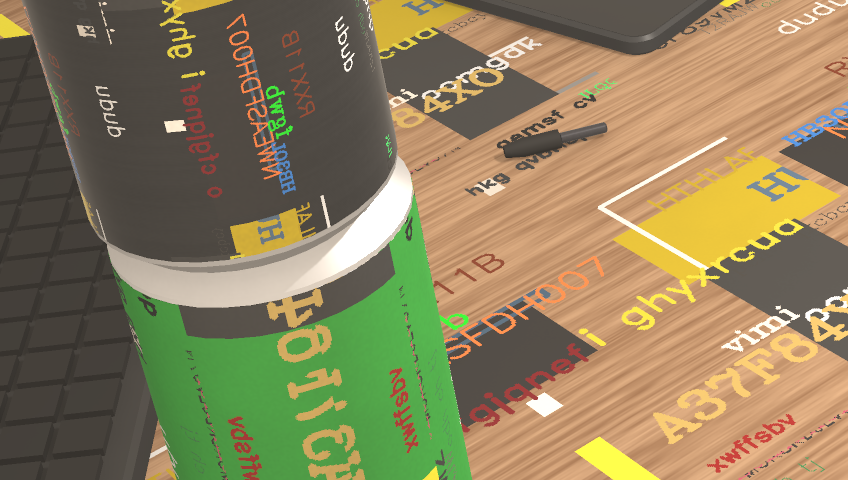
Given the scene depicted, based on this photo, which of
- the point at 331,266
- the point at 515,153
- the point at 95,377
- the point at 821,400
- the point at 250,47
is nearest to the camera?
the point at 250,47

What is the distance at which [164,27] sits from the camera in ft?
1.009

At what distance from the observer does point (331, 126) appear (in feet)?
1.072

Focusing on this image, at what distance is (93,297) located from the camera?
719mm

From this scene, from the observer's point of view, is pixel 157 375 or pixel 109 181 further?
pixel 157 375

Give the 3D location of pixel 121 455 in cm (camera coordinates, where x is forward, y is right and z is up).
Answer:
(64.4, -9.3, -6.6)

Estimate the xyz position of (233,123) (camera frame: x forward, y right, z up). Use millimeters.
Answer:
(318, -29, 18)

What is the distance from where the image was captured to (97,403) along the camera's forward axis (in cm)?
66.3

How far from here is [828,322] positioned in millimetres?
663

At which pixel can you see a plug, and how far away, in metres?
[549, 140], 0.770 metres

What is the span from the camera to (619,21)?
2.722 ft

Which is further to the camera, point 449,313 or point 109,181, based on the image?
point 449,313

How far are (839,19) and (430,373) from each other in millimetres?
494

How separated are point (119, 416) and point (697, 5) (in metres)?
0.305

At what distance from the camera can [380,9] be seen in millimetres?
890

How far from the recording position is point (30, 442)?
2.138 ft

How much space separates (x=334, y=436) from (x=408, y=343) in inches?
0.79

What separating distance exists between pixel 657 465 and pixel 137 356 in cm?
17.7
